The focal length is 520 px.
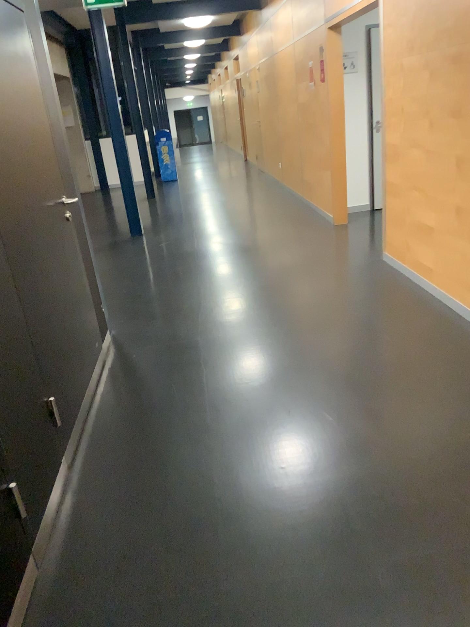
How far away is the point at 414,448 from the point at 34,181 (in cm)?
194

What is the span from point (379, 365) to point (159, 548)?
1.55m

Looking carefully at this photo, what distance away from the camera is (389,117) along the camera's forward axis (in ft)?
12.9

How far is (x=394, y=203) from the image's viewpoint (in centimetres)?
415

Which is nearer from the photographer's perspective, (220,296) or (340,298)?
(340,298)

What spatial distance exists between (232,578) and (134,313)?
8.30 feet

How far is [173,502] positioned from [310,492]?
52 cm

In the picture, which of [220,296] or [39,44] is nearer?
[39,44]

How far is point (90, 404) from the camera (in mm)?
2727

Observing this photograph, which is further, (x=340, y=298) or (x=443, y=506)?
(x=340, y=298)

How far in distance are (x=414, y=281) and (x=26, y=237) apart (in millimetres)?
2850

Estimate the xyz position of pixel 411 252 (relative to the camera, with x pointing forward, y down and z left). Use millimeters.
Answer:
(3939, -411, -1342)

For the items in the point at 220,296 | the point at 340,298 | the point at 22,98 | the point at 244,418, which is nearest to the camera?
the point at 22,98

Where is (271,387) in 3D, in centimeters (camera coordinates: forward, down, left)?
(272, 42, -20)

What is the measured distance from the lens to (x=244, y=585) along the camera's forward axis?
1614mm

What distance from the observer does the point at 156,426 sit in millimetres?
2496

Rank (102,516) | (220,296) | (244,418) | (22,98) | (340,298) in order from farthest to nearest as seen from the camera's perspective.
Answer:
(220,296) > (340,298) > (244,418) > (22,98) > (102,516)

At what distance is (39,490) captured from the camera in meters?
1.85

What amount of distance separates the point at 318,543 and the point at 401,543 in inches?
10.5

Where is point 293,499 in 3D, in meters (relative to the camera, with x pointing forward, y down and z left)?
(1.93, 0.72, -0.22)

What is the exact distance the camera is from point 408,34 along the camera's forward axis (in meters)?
3.48

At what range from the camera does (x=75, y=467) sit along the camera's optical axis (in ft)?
7.38

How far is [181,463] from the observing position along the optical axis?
2213 millimetres
